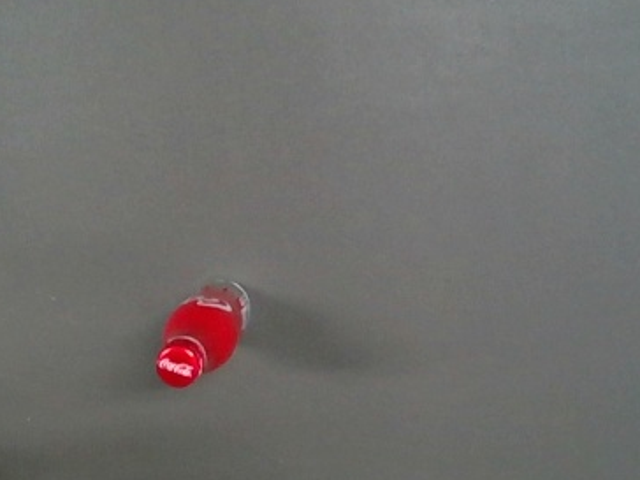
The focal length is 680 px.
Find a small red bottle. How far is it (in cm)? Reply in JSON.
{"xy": [204, 329], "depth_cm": 45.4}
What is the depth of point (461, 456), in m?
0.62
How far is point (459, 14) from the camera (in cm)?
55.4
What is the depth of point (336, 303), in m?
0.59
